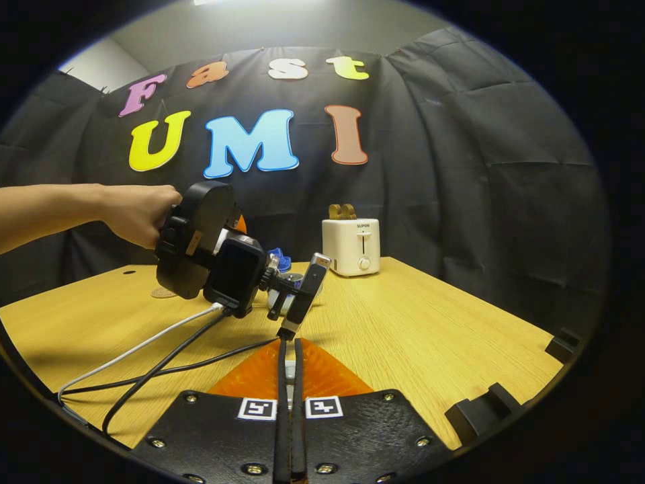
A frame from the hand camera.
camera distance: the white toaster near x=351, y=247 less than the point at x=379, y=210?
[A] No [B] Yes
B

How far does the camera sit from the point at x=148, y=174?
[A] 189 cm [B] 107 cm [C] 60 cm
C

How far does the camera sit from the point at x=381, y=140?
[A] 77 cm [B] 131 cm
A

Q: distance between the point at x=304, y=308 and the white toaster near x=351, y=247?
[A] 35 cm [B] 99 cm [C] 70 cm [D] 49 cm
A

